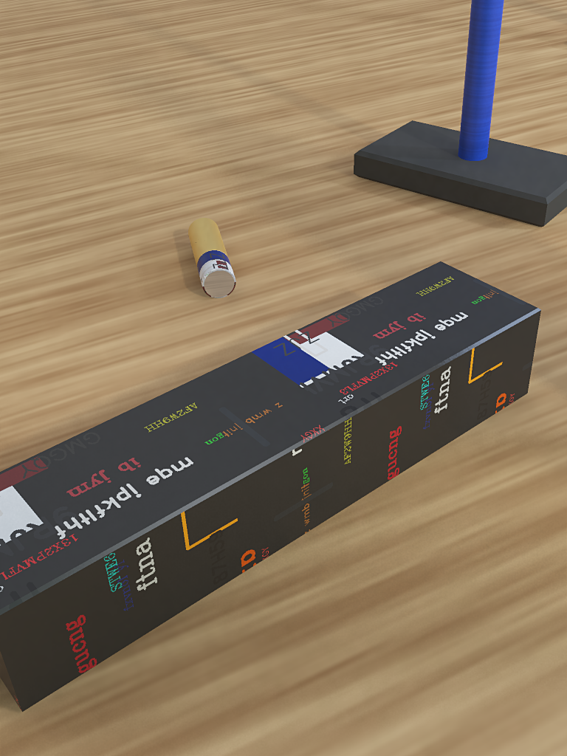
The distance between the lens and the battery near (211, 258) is 0.371 metres.
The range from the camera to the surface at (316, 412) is 0.249 metres.
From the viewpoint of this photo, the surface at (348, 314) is 0.290 metres away.
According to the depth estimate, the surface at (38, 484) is 0.229 metres from the camera.
